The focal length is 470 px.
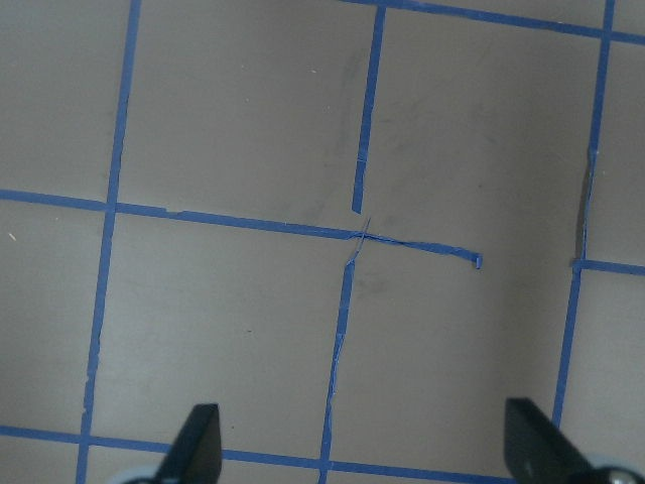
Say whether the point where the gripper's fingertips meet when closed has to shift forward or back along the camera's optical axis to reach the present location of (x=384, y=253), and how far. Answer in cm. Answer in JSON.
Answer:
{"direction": "forward", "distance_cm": 31.8}

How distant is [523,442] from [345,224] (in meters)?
0.35

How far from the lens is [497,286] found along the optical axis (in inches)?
19.05

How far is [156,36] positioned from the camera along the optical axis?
46.3 centimetres

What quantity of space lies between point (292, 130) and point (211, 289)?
7.11 inches

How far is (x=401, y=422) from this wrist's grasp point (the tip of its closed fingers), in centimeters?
35.6

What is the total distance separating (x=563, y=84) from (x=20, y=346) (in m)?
0.61

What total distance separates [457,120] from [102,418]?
47.1cm

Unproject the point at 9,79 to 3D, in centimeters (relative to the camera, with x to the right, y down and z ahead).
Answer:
(-31.0, -16.3, 45.9)

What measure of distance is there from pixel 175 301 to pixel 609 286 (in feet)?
1.47

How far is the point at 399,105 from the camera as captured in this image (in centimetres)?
47.4

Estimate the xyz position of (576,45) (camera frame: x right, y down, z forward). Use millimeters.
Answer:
(260, -203, 478)

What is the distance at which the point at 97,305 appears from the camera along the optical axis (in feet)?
1.54

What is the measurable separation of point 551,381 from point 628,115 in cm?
28.8

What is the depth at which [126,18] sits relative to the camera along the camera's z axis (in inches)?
18.14

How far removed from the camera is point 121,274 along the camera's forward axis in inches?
18.49

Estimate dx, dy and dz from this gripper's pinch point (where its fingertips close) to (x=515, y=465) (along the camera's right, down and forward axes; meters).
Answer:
(0.044, 0.008, -0.023)

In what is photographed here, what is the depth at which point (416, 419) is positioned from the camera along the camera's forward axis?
0.49 metres

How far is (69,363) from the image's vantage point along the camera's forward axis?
471 millimetres

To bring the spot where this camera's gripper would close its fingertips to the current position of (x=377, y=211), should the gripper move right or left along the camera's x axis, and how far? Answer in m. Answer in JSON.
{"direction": "right", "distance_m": 0.043}

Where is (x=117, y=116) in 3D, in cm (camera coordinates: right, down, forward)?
(-20.5, -12.6, 46.4)

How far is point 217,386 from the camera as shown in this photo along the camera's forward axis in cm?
47.7
